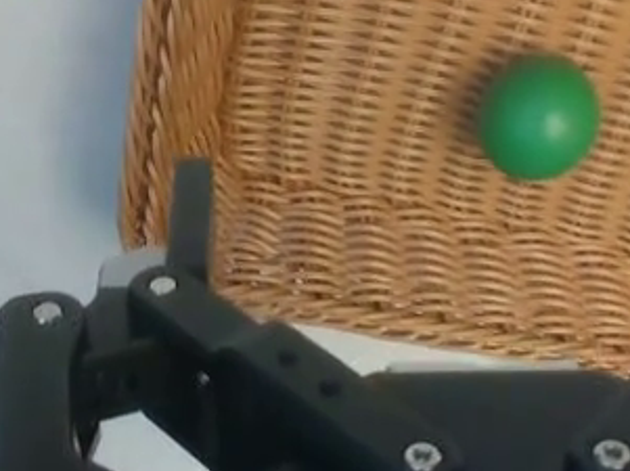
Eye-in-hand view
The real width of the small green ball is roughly 0.043 meters.
